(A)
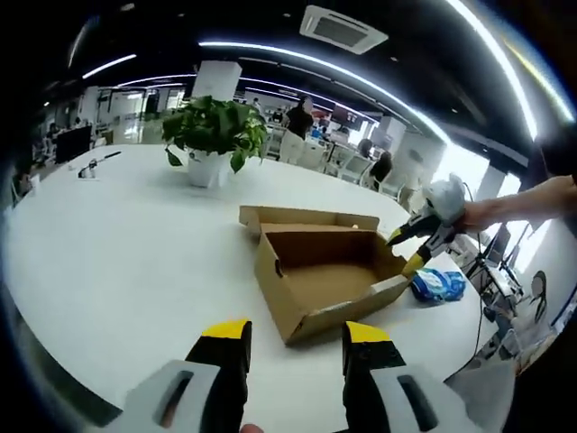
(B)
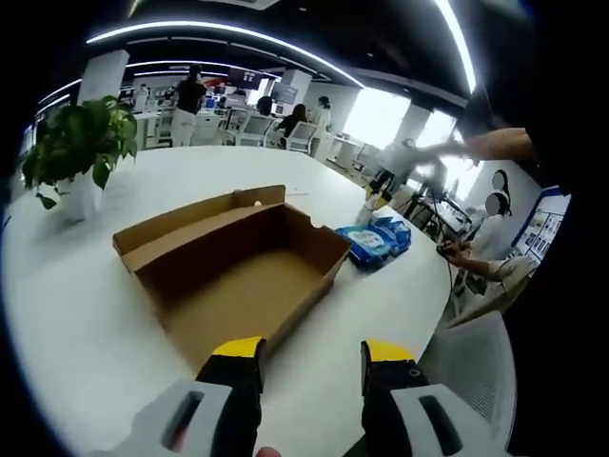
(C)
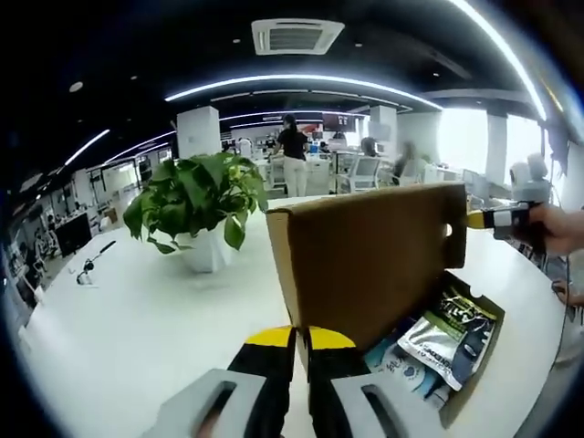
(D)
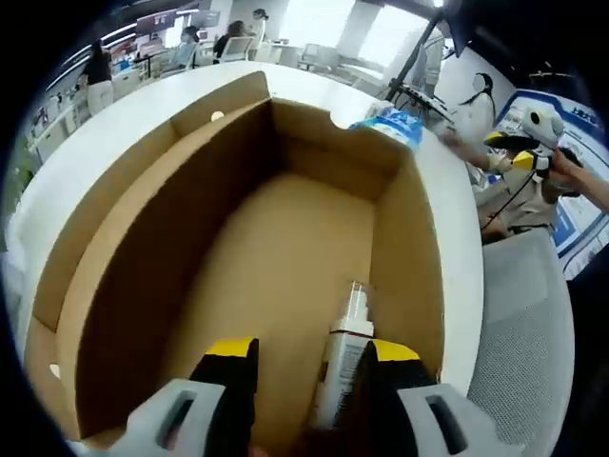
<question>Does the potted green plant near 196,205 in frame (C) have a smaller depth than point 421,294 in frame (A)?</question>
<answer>yes</answer>
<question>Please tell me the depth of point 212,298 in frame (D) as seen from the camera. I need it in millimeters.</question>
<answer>138 millimeters</answer>
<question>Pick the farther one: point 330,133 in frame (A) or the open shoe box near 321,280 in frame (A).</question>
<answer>point 330,133 in frame (A)</answer>
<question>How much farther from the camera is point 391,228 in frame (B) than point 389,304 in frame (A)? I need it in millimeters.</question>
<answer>193 millimeters</answer>
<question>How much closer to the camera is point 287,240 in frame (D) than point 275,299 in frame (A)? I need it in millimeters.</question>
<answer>83 millimeters</answer>
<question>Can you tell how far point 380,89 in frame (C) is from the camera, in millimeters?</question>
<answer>3377 millimeters</answer>
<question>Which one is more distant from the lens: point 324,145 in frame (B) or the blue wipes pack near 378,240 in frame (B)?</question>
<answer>point 324,145 in frame (B)</answer>
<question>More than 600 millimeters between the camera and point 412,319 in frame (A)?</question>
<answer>no</answer>
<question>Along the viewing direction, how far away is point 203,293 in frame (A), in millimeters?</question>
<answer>268 millimeters</answer>
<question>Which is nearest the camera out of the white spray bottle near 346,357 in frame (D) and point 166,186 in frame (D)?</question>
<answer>point 166,186 in frame (D)</answer>
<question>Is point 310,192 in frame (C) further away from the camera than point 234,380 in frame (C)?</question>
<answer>yes</answer>
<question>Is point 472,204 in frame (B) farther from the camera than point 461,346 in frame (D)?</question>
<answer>yes</answer>
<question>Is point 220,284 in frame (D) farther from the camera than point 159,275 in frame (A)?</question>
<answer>no</answer>
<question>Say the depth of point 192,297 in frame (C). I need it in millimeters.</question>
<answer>370 millimeters</answer>
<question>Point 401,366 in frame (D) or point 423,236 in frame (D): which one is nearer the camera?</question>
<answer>point 401,366 in frame (D)</answer>
